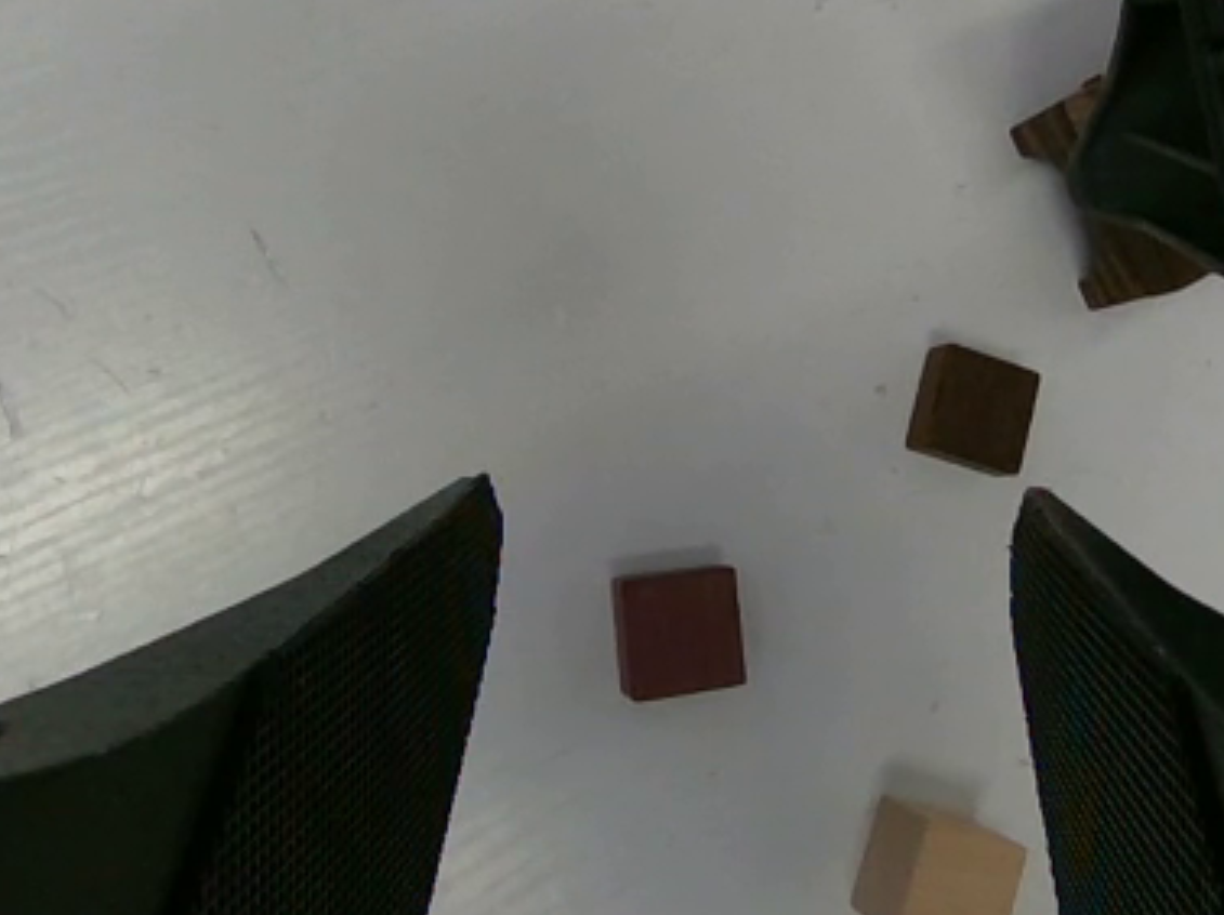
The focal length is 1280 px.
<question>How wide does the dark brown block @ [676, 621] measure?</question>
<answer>2.9cm.</answer>
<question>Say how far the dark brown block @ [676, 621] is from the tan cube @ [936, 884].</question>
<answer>9.0cm.</answer>
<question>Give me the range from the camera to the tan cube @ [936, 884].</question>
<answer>31.0cm.</answer>
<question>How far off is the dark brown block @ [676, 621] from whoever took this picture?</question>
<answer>31.1cm.</answer>
